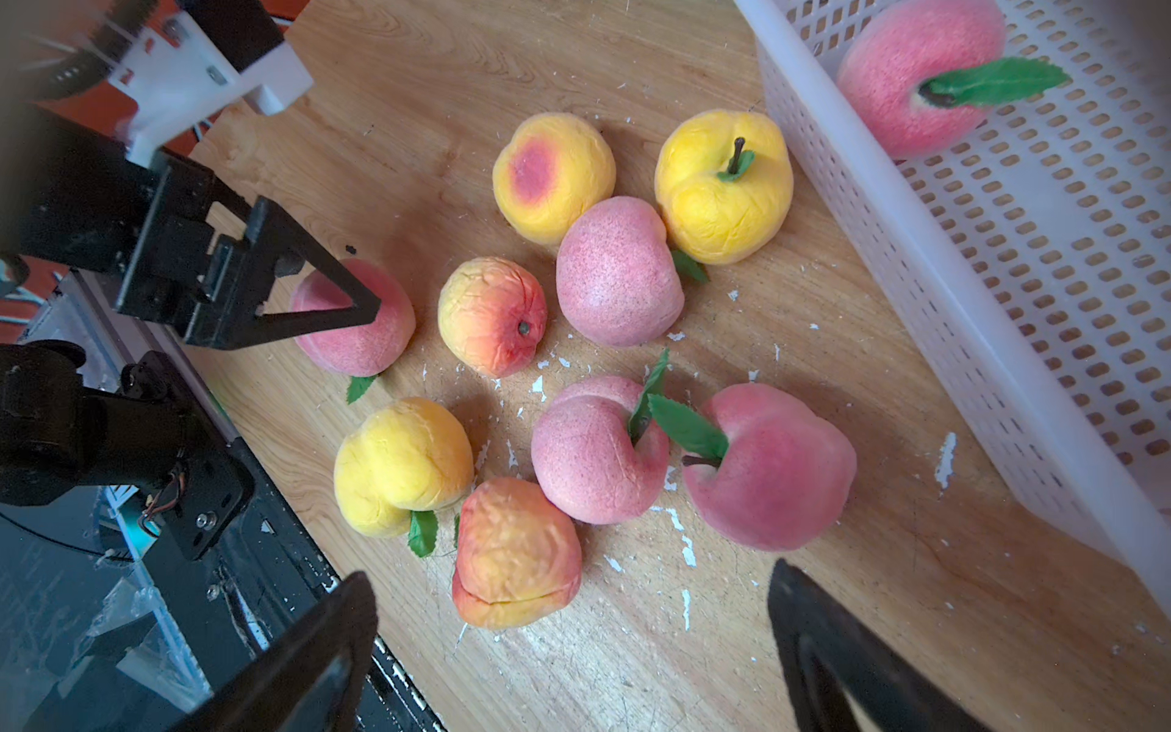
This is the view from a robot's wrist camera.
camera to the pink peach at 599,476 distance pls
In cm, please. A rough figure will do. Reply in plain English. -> Looking through the camera, the pink peach at 599,476 is about 19 cm away.
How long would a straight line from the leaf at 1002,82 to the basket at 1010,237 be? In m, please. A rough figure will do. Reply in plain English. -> From the leaf at 1002,82 to the basket at 1010,237 it is 0.08 m.
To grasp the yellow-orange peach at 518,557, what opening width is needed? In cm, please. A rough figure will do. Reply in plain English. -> The yellow-orange peach at 518,557 has a width of 7 cm.
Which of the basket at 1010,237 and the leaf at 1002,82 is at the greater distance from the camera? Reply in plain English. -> Of the basket at 1010,237 and the leaf at 1002,82, the camera is farther from the basket.
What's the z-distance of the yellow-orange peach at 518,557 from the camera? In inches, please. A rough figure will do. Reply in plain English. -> From the lens, the yellow-orange peach at 518,557 is about 8 in away.
